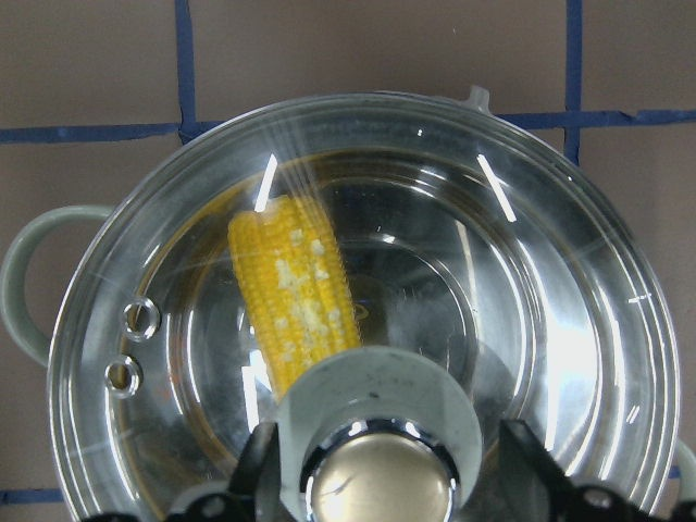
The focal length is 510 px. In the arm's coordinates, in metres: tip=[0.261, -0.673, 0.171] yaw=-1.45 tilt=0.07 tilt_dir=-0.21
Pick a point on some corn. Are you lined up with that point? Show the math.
Corn: pixel (291, 283)
Going straight down, the gripper lands at: (387, 444)
Error right in the image ≈ -0.037 m
Error up in the image ≈ 0.047 m
Image right, in the arm's axes = (cos(yaw), sin(yaw)) = (cos(-1.45), sin(-1.45)) = (0.121, -0.993)
Image up, in the arm's axes = (-sin(yaw), cos(yaw)) = (0.993, 0.121)
Move = error right * image right + error up * image up = -0.037 * (0.121, -0.993) + 0.047 * (0.993, 0.121) = (0.042, 0.042) m
Goal = tip + move = (0.261, -0.673) + (0.042, 0.042) = (0.303, -0.631) m
Distance to move = sqrt(0.042^2 + 0.042^2) = 0.059 m
Lined up (within 0.02 m)? 0.059 >= 0.02, so no
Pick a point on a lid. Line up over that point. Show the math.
Lid: pixel (522, 283)
Going straight down, the gripper lands at: (387, 444)
Error right in the image ≈ 0.070 m
Error up in the image ≈ 0.044 m
Image right, in the arm's axes = (cos(yaw), sin(yaw)) = (cos(-1.45), sin(-1.45)) = (0.121, -0.993)
Image up, in the arm's axes = (-sin(yaw), cos(yaw)) = (0.993, 0.121)
Move = error right * image right + error up * image up = 0.070 * (0.121, -0.993) + 0.044 * (0.993, 0.121) = (0.052, -0.064) m
Goal = tip + move = (0.261, -0.673) + (0.052, -0.064) = (0.313, -0.737) m
Distance to move = sqrt(0.052^2 + (-0.064)^2) = 0.082 m
Lined up before moving (within 0.02 m)? 0.082 >= 0.02, so no
